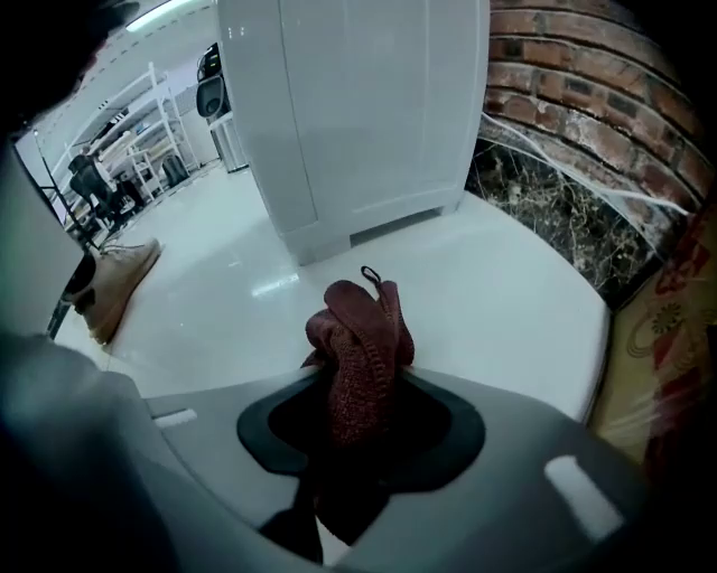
Q: Can you estimate how far the floor near (503, 291) is from point (342, 163) in centimeters? Roughly is fine.
A: 22
Q: Which one is farther, camera-wise: the floor near (503, 291) or point (354, 400)?
A: floor near (503, 291)
Q: Estimate the distance between the camera and point (481, 187). I need it in centimeters. Roughly is fine.
A: 28
Q: How far does the camera sit from point (285, 195) in centimeters? Roughly is fine.
A: 13
Q: Find the depth of point (316, 181). I need it in centimeters. Roughly is fine.
A: 13
Q: Quick one: point (331, 227) or point (342, 163), which is farther out from the camera?
A: point (331, 227)
